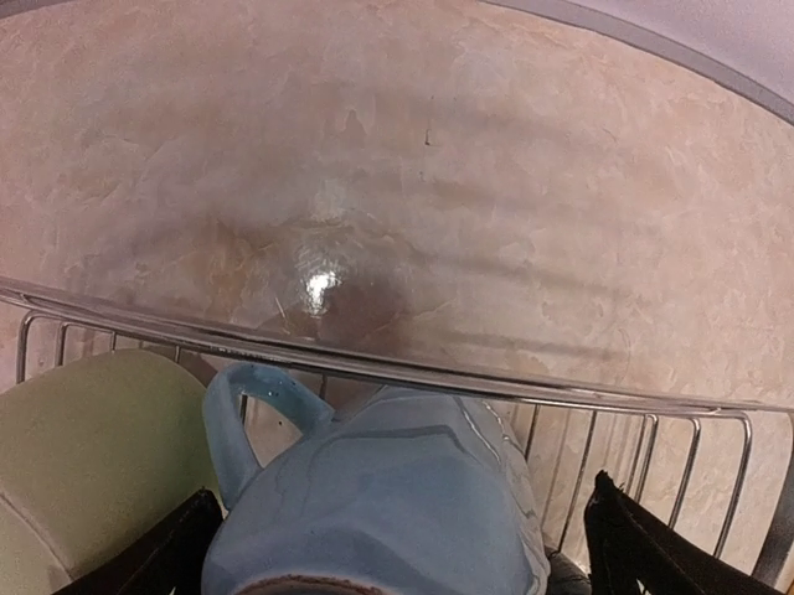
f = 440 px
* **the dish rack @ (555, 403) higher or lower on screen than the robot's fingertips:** Higher.
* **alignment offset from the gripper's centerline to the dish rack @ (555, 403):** 8 cm to the right, 5 cm down.
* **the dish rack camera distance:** 20 cm.
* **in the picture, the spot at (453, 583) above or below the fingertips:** Below.
